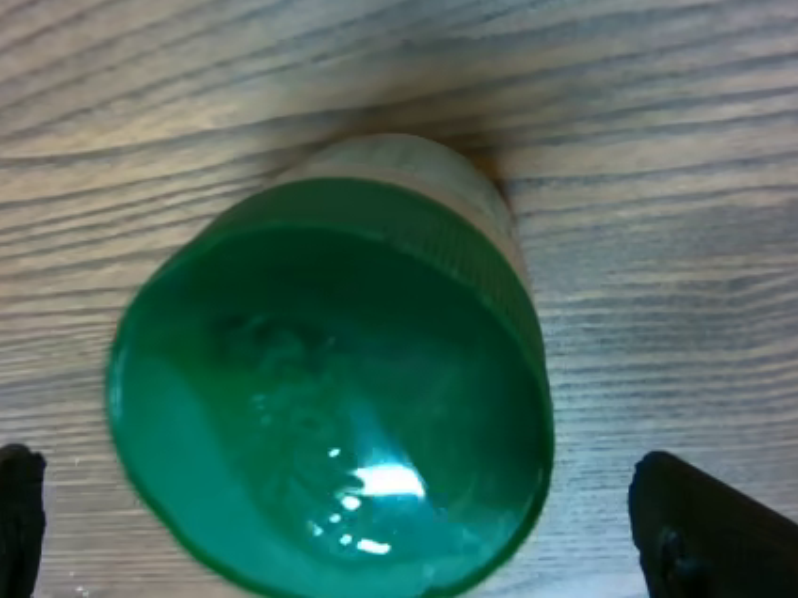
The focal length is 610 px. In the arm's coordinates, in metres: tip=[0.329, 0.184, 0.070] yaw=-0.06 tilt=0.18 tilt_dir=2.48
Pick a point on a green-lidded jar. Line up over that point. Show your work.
Green-lidded jar: at (330, 418)
Going straight down, the gripper lands at: (350, 480)
Gap right in the image: about -0.002 m
Gap up in the image: about 0.016 m
Image right, in the arm's axes = (cos(yaw), sin(yaw)) = (cos(-0.06), sin(-0.06)) = (0.998, -0.060)
Image up, in the arm's axes = (-sin(yaw), cos(yaw)) = (0.060, 0.998)
Move = gap right * image right + gap up * image up = -0.002 * (0.998, -0.060) + 0.016 * (0.060, 0.998) = (-0.001, 0.016) m
Target = tip + move = (0.329, 0.184) + (-0.001, 0.016) = (0.328, 0.200) m
Length of the move = sqrt((-0.001)^2 + 0.016^2) = 0.016 m
Already lined up (within 0.02 m)? 0.016 < 0.02, so yes
